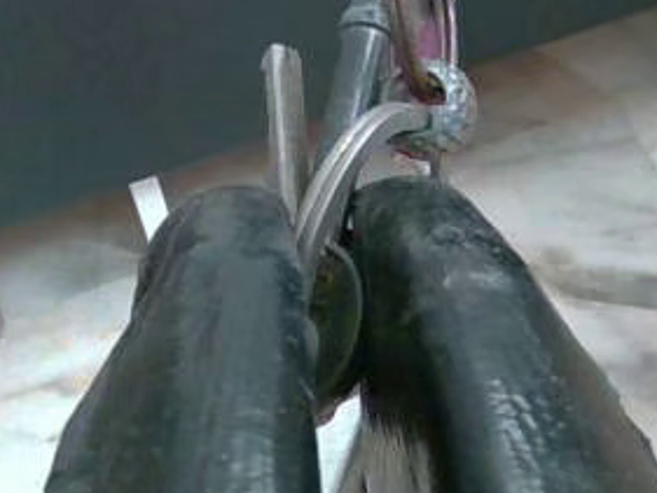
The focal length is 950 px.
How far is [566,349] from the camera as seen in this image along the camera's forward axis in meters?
0.067

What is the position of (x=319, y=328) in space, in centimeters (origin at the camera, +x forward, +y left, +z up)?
(8.6, 0.1, -0.7)

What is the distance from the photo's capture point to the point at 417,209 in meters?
0.083

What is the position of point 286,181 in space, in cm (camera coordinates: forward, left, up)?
(9.5, 0.5, 0.7)

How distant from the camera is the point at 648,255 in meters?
1.184

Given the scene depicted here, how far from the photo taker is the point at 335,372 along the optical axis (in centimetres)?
8.3

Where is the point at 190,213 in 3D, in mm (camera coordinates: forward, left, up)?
(78, 12, 3)

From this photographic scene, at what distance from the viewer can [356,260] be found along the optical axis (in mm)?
85

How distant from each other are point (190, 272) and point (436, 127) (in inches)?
1.87

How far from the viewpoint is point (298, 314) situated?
0.068 metres

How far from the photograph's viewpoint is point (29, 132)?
972 millimetres

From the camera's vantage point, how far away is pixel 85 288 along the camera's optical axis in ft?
4.141

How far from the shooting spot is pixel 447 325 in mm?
68
